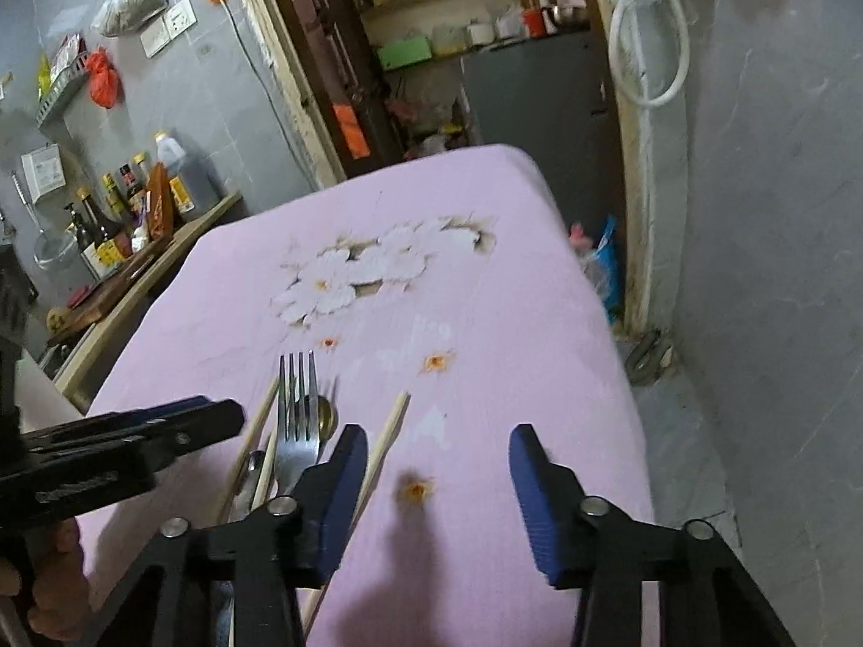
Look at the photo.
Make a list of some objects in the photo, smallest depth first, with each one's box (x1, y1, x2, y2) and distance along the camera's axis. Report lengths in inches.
- wooden chopstick: [301, 392, 411, 637]; 4.2 in
- metal spoon: [228, 450, 265, 522]; 6.0 in
- silver fork: [275, 351, 320, 496]; 6.5 in
- metal spoon: [304, 395, 338, 452]; 6.8 in
- green plastic container: [376, 35, 432, 70]; 56.4 in

